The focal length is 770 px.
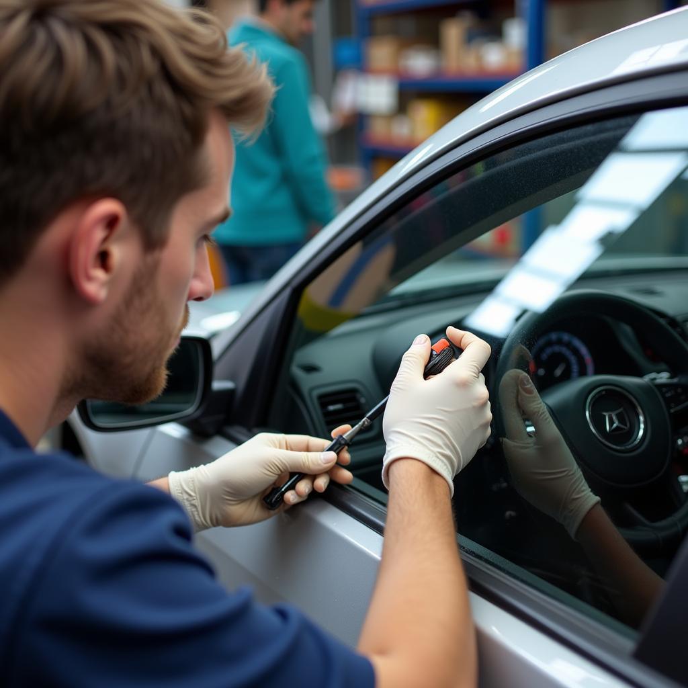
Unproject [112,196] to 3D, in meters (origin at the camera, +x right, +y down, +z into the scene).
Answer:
(-0.25, -0.16, 0.85)

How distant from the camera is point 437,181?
1.24m

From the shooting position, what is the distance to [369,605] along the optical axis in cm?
94

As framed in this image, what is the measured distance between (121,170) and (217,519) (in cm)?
68

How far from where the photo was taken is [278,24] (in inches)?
145

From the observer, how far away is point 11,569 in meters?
0.67

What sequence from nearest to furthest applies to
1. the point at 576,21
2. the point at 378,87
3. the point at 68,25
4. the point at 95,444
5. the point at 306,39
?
the point at 68,25 < the point at 95,444 < the point at 576,21 < the point at 378,87 < the point at 306,39

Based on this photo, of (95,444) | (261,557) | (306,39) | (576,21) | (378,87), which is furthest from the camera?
(306,39)

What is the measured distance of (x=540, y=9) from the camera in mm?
4051

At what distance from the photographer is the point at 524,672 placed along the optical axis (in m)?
0.85

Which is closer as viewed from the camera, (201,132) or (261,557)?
(201,132)

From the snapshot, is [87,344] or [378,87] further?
[378,87]

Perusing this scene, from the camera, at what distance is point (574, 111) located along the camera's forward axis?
3.30ft

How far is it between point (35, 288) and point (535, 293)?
729mm

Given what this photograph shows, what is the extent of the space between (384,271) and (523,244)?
1115 mm

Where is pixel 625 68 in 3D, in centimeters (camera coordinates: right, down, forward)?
(34, -34, 94)

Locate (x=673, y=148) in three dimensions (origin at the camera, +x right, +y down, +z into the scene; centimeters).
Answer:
(44, -26, 103)

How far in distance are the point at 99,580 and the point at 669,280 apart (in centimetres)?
173

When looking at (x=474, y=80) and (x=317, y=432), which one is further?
(x=474, y=80)

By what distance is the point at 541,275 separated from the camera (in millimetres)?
1195

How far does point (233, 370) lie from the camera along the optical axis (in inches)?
63.5

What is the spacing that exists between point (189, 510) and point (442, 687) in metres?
0.63

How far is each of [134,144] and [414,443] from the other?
53 cm
